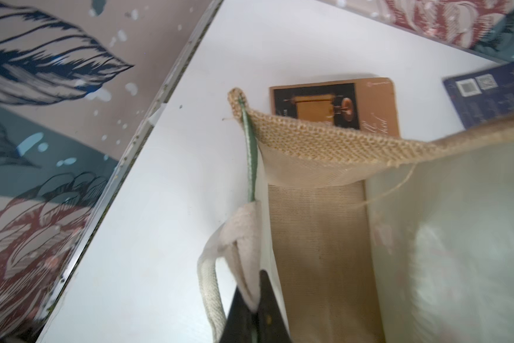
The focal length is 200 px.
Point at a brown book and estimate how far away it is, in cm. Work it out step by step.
Location: (350, 103)
Edge pixels: (271, 87), (395, 108)
Apparent span = √((395 - 271)² + (108 - 87)²) = 126 px
Actual span ≈ 21.1 cm
Distance = focal length · actual span / apparent span = 200 · 21.1 / 126 = 33.5 cm
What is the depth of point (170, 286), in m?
0.28
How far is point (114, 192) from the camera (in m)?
0.36
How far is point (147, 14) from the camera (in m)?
0.32
